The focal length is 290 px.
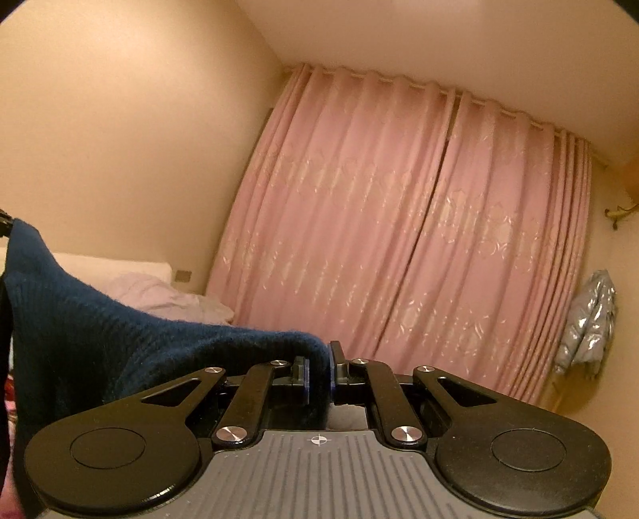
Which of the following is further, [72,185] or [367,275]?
[367,275]

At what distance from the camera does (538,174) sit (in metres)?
1.426

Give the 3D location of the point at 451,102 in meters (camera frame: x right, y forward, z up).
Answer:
(0.866, 1.547, 1.129)

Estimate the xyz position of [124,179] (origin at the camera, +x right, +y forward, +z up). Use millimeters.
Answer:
(-971, 1209, 491)

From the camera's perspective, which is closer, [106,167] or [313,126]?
[106,167]

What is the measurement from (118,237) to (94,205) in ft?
0.805

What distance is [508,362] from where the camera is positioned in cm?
152.9

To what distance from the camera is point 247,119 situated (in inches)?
69.95

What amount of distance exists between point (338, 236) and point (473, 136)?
109.4 centimetres

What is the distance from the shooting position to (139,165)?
1260 mm

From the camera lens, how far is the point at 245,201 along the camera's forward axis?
1.954m

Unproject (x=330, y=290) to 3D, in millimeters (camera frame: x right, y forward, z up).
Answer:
(75, 1787, -78)

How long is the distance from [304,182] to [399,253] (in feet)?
2.431

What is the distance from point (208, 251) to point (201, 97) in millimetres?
1057

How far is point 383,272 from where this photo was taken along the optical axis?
1708 millimetres

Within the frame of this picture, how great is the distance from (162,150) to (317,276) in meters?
1.169

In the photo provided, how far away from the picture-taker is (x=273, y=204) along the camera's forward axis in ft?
6.196

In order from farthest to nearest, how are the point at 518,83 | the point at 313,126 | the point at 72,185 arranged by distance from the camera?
1. the point at 313,126
2. the point at 518,83
3. the point at 72,185

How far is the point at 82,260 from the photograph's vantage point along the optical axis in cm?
110.3

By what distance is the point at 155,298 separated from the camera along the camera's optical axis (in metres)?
1.227

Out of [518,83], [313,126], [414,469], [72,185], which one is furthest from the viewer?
[313,126]

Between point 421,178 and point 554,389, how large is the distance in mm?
1641
